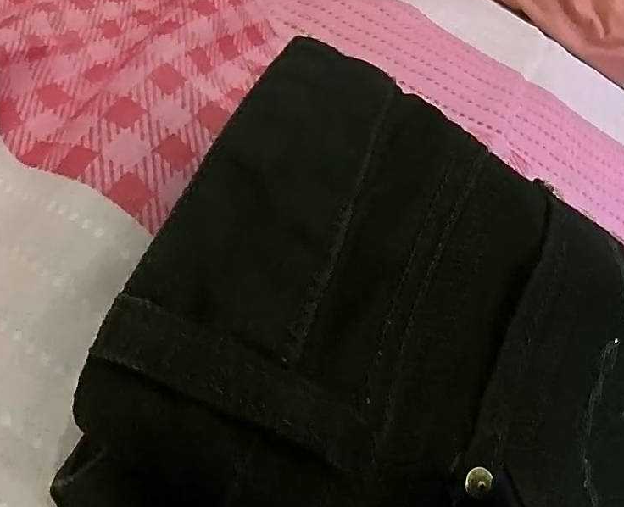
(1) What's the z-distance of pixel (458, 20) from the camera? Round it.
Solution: 38 cm
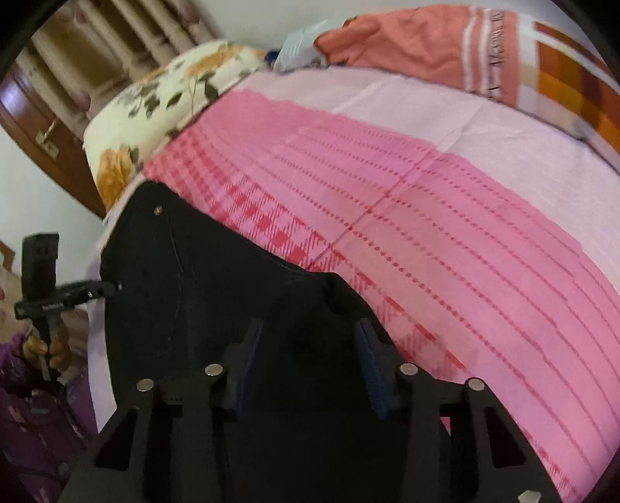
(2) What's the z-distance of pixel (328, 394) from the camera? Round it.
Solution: 10 cm
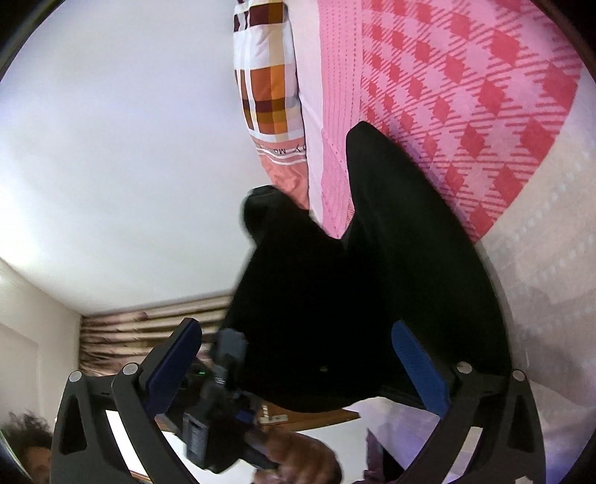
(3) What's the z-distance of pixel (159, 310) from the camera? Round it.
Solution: 141 cm
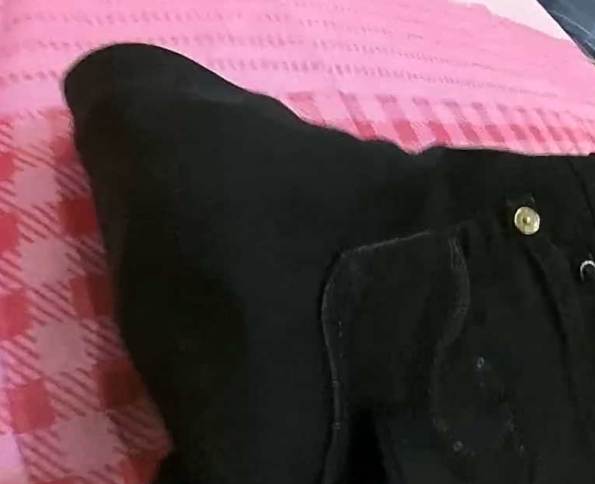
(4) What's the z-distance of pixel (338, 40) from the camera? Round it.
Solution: 25 cm
